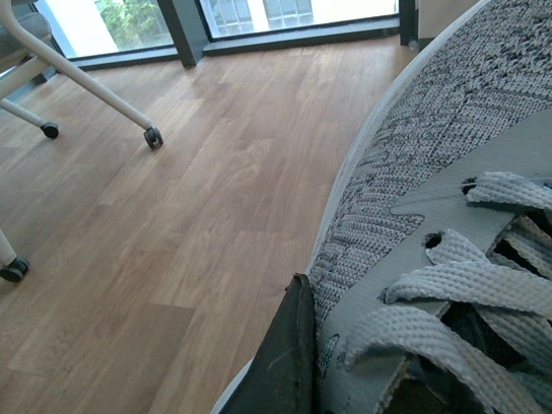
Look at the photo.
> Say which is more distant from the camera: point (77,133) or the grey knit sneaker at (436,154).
point (77,133)
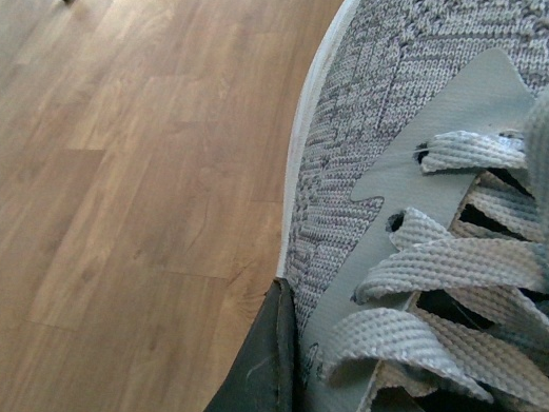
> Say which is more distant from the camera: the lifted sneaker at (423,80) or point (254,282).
point (254,282)
